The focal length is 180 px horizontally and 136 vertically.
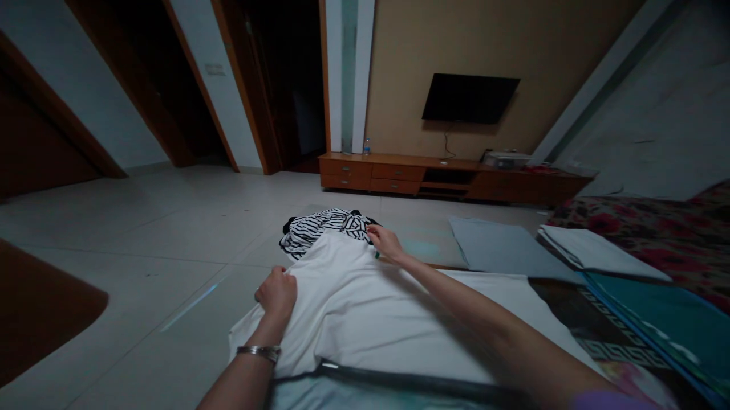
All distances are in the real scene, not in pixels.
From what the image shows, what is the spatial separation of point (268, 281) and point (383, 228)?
293mm

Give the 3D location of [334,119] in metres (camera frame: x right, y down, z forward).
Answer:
(-0.340, -1.227, 1.795)

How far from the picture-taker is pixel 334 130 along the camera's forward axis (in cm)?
185.9

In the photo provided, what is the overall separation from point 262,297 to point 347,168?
1.658m

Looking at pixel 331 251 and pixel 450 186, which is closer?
pixel 331 251

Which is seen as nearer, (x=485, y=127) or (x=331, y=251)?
(x=331, y=251)

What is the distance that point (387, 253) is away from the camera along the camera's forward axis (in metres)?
0.403

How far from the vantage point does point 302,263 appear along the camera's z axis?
475 mm

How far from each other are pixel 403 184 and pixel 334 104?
1217 millimetres

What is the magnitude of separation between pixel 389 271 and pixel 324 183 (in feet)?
5.668

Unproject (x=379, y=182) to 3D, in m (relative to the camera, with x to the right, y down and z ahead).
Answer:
(0.119, -0.390, 1.802)

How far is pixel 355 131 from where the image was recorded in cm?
187.7

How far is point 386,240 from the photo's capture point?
16.78 inches

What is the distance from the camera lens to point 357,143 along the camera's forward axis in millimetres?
1956

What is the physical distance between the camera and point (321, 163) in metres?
1.787

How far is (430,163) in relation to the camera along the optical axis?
1753 mm

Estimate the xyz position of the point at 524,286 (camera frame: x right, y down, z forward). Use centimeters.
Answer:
(40.2, 25.7, 45.4)

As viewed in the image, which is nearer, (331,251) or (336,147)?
(331,251)

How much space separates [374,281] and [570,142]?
258.6cm

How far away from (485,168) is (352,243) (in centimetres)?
191.6

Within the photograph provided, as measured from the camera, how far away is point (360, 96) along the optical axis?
5.384ft
